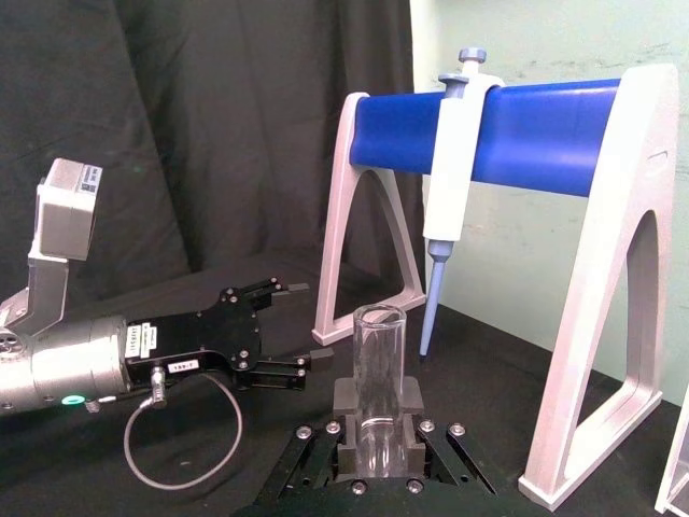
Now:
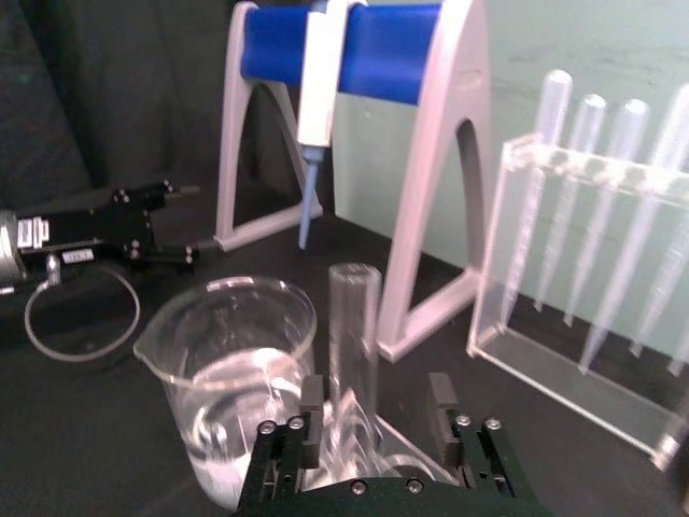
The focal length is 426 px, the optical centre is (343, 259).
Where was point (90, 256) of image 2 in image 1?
[196, 366]
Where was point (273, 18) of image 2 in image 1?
[390, 107]
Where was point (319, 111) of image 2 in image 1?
[451, 203]
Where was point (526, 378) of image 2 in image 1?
out of view
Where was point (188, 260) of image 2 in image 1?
[301, 372]
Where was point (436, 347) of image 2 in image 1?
[607, 496]
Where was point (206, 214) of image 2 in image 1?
[301, 302]
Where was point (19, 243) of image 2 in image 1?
[127, 353]
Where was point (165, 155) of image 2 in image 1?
[258, 239]
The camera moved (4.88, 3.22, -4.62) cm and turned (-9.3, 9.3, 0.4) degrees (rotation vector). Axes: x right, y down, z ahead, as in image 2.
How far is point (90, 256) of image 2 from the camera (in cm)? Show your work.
Match in image 1: (196, 366)
Lens distortion: small
With the camera's turn undone = (196, 366) rotated by (9.3, -9.3, -0.4) degrees = (119, 301)
Parallax in y = 301 − 256 = 45 px
Pixels from centre = 301 − 259 = 42 px
Depth = (focal length × move down − pixels from centre × move ahead) / parallax = (426 × 3.22 − 42 × (-4.62)) / 45 = (1371.72 − (-194.04)) / 45 = 1565.76 / 45 = 34.8 cm
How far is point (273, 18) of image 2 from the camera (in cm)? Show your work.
Match in image 1: (390, 107)
Lens distortion: small
With the camera's turn undone = (390, 107) rotated by (9.3, -9.3, -0.4) degrees = (320, 24)
Parallax in x = 320 − 273 = 47 px
Pixels from centre = 320 − 343 = -23 px
Depth = (focal length × move right − pixels from centre × move ahead) / parallax = (426 × 4.88 − (-23) × (-4.62)) / 47 = (2078.88 − 106.26) / 47 = 1972.62 / 47 = 42.0 cm
